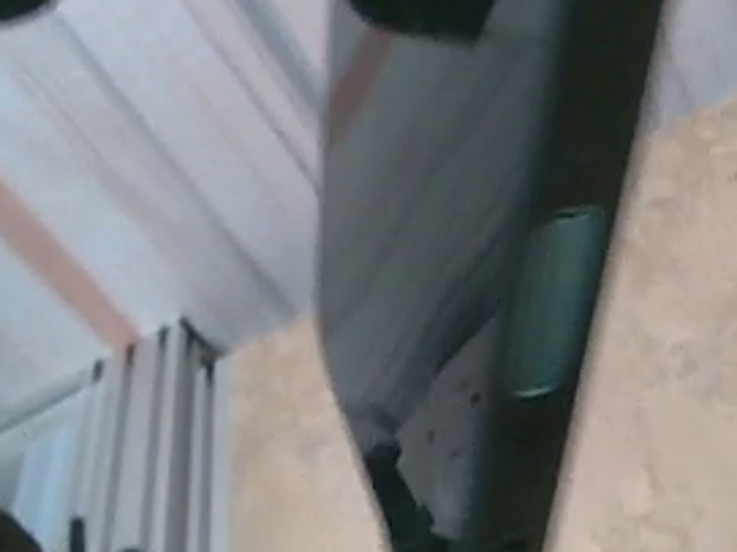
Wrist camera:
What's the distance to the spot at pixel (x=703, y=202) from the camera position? roughly 61.2 centimetres
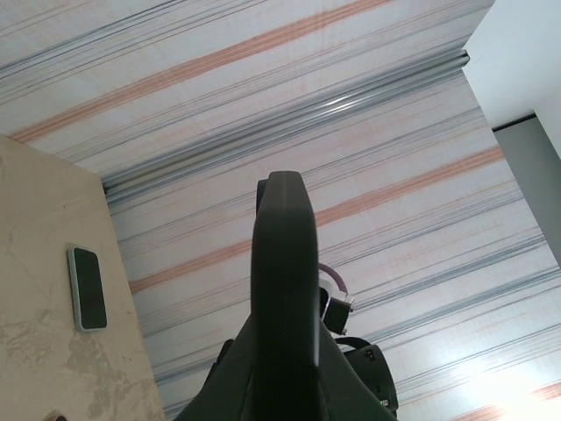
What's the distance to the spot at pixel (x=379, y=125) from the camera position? roughly 85.3 centimetres
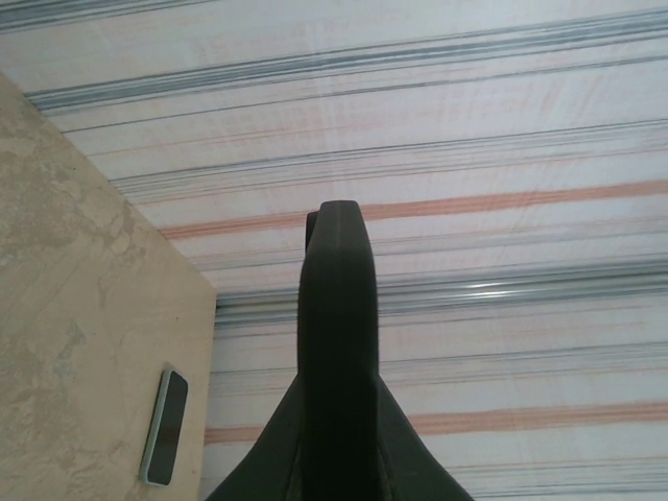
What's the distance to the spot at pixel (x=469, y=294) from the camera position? roughly 84.3 centimetres
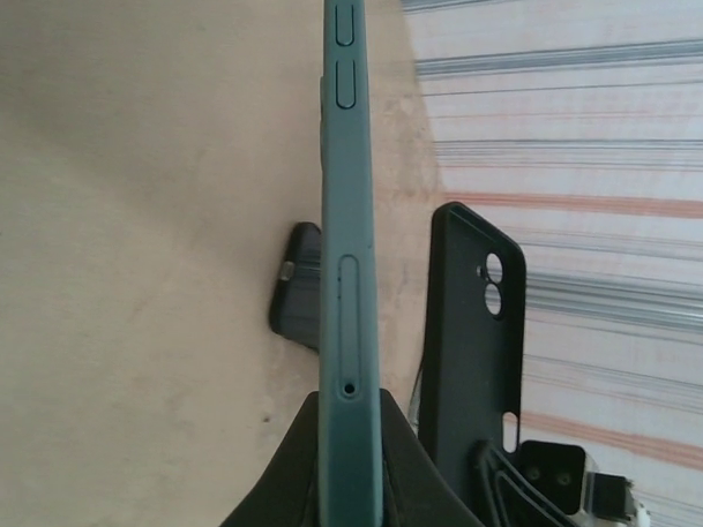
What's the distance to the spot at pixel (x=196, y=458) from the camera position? roughly 22.1 centimetres
